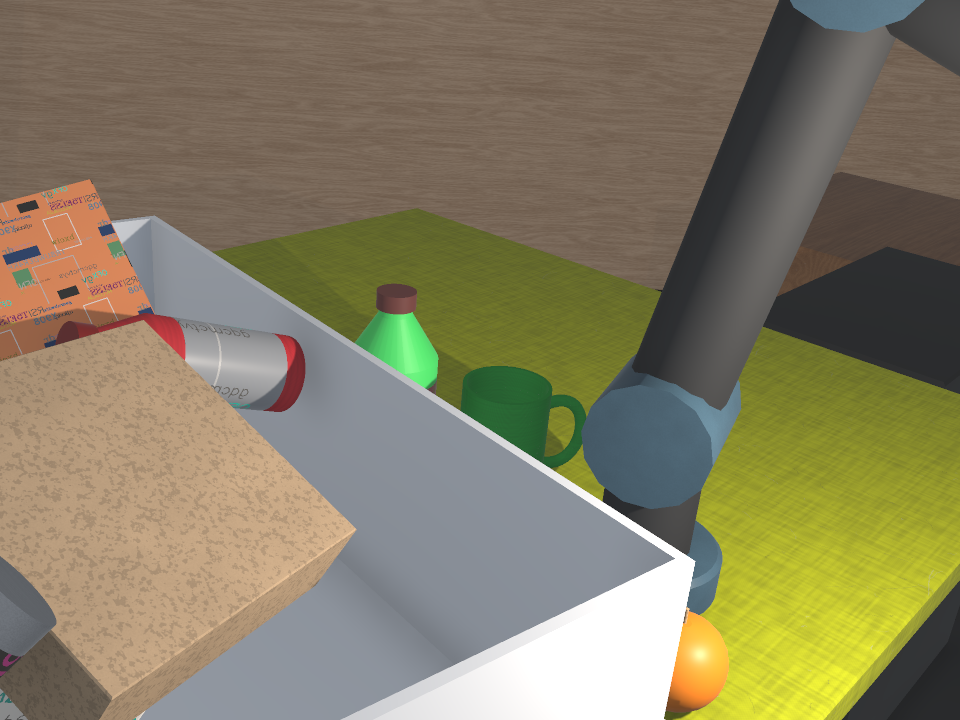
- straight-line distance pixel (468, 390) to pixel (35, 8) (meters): 2.866
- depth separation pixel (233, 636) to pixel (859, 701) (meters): 1.071
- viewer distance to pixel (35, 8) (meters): 3.108
